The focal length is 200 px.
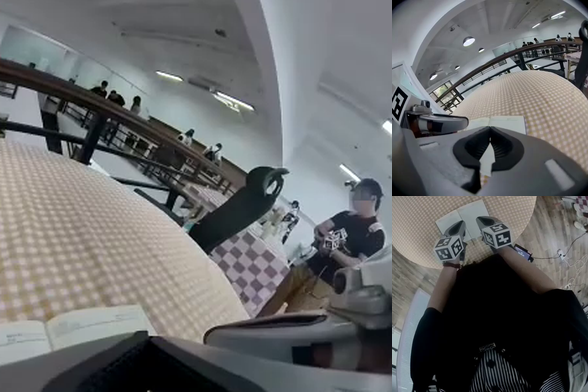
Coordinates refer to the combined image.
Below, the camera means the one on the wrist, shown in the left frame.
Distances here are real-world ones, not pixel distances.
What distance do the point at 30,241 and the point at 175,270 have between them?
0.969ft

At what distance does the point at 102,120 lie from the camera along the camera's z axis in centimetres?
92.5

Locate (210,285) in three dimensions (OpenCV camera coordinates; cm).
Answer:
(4.2, 21.4, 44.7)

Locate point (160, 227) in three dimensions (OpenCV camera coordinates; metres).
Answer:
(-0.100, 0.089, 0.557)

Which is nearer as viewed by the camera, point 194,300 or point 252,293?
point 194,300

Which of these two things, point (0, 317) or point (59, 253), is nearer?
point (0, 317)

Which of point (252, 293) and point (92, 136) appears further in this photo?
point (252, 293)

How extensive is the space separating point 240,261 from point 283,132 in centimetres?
318.6

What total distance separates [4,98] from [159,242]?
24.785ft

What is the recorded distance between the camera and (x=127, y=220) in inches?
18.39

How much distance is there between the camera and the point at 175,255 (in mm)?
463

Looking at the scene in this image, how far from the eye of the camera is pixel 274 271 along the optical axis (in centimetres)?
132.7

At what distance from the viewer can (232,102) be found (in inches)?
252.01

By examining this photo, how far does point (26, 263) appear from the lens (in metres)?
0.187

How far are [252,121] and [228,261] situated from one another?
6.193m

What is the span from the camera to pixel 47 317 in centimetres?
15.0

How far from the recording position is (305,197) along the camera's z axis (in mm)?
6244
